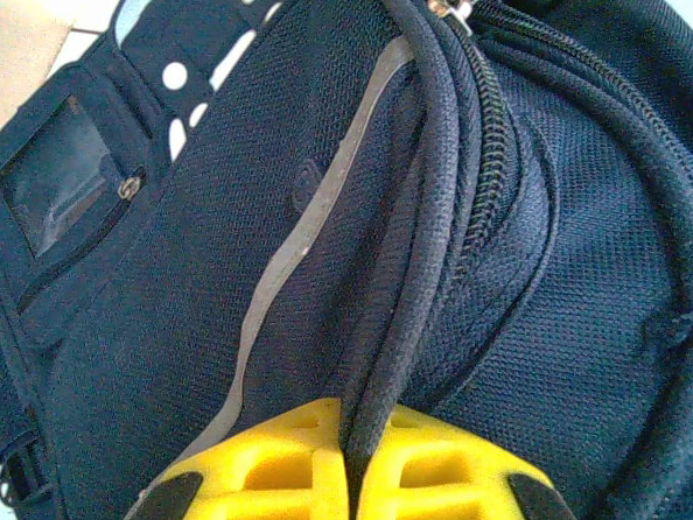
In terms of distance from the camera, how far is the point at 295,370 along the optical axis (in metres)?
0.122

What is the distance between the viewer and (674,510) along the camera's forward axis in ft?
0.325

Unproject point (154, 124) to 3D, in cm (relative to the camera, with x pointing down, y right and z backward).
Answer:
(-7.2, -10.1, -24.1)

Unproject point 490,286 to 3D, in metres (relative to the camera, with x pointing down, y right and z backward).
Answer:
(0.006, 0.032, -0.102)

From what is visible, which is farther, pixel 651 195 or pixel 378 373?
pixel 651 195

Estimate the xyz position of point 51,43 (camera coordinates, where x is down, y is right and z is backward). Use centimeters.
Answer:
(-20.3, -27.6, -42.3)

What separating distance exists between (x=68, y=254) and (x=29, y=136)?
0.099 metres

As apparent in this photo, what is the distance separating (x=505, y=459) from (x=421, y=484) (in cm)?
1.4

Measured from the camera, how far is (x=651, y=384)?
4.13 inches

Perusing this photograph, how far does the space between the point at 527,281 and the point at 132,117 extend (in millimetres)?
231

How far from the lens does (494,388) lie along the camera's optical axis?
103 millimetres

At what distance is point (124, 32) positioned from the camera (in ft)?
0.875

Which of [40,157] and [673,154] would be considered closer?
[673,154]

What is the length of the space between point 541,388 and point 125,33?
0.946 ft

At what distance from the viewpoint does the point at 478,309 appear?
0.336 ft

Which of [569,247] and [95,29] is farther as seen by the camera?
[95,29]

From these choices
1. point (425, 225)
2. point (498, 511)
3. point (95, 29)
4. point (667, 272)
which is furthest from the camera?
point (95, 29)

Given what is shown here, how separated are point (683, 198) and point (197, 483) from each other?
12.2 cm

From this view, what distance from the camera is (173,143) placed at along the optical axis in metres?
0.230

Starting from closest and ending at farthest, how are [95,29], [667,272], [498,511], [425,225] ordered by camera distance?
1. [498,511]
2. [425,225]
3. [667,272]
4. [95,29]

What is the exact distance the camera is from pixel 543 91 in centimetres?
13.0

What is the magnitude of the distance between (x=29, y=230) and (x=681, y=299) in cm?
29.9

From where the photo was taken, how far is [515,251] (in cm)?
10.2
